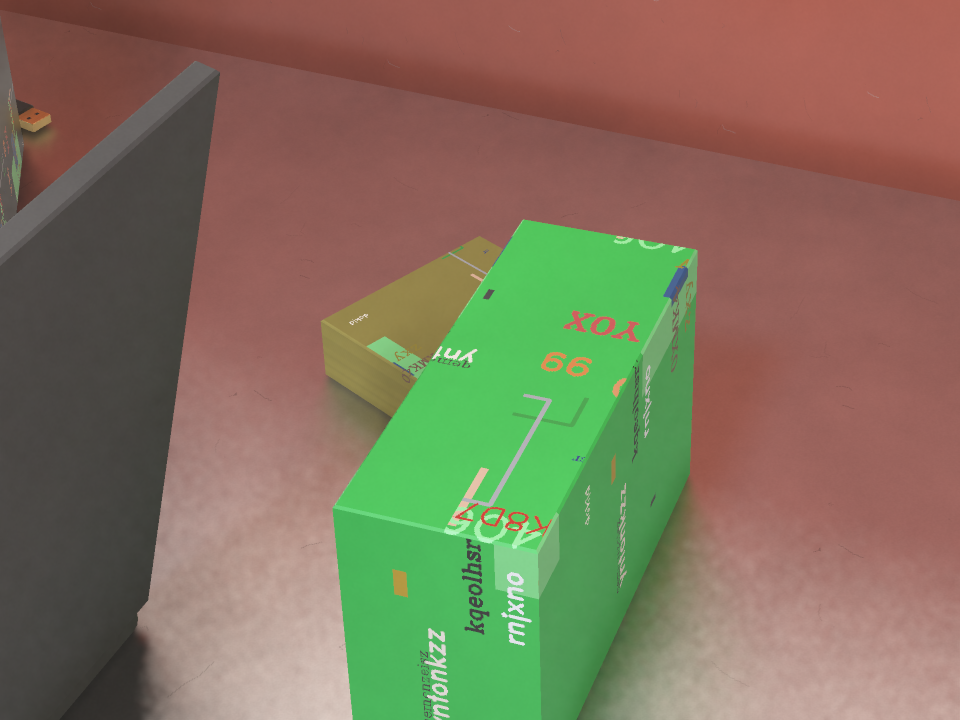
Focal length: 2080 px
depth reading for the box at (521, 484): 61.2 cm.
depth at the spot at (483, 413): 64.0 cm.
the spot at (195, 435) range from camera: 79.9 cm.
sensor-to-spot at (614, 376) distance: 65.3 cm.
